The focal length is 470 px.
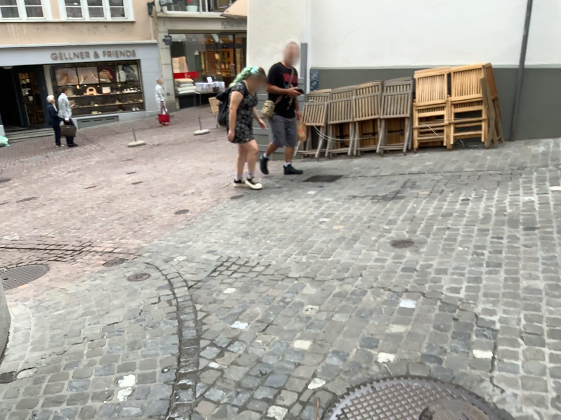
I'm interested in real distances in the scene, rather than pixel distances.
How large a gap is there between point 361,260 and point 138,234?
2.55 m

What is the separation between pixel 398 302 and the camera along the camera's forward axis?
280cm

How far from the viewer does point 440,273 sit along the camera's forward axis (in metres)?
3.08

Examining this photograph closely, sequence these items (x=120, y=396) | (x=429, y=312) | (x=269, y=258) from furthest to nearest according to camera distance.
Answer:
(x=269, y=258)
(x=429, y=312)
(x=120, y=396)

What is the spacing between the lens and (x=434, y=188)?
4.97 m

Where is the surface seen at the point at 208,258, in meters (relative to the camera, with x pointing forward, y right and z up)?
(3.95, -0.57, -0.40)

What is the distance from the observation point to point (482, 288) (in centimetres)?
281

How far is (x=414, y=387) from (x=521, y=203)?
104 inches

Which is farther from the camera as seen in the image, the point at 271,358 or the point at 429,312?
the point at 429,312

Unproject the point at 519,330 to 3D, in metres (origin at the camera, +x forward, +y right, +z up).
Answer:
(2.37, 1.22, -0.60)

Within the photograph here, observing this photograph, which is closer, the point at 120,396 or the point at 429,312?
the point at 120,396

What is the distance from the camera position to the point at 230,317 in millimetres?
2865

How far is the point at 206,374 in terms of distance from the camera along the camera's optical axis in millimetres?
2318

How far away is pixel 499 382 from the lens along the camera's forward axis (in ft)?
6.62

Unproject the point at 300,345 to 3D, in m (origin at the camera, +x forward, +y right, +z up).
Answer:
(2.48, 0.13, -0.71)

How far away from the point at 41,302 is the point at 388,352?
2.43m

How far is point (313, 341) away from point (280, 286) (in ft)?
2.49

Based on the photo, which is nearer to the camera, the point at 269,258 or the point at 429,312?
the point at 429,312

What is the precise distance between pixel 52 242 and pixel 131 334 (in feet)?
8.95

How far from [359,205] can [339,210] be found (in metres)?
0.22

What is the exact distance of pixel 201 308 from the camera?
9.88 ft

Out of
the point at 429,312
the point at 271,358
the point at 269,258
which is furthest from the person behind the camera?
the point at 269,258

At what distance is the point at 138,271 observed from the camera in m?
3.84
